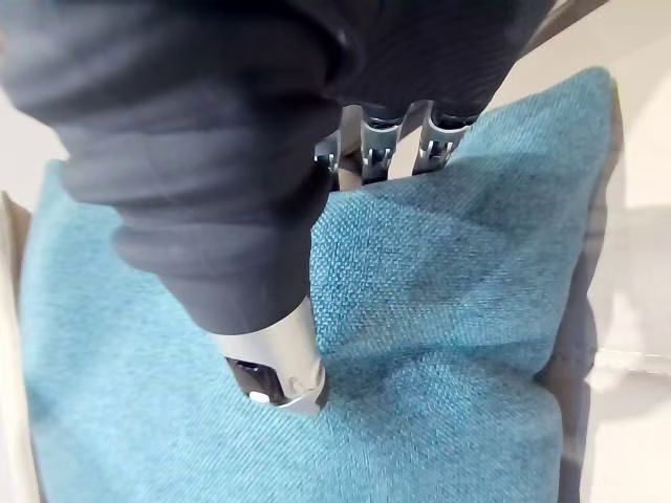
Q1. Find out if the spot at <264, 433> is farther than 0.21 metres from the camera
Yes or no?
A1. No

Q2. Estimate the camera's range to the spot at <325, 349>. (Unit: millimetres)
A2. Depth: 130 millimetres.

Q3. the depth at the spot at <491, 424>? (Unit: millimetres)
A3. That's 133 millimetres.

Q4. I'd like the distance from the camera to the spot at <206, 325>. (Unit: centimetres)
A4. 6.8 centimetres, roughly.

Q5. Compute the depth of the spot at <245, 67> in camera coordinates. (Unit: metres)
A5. 0.040 metres.

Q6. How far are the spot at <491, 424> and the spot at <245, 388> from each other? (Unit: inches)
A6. They're about 4.3 inches apart.

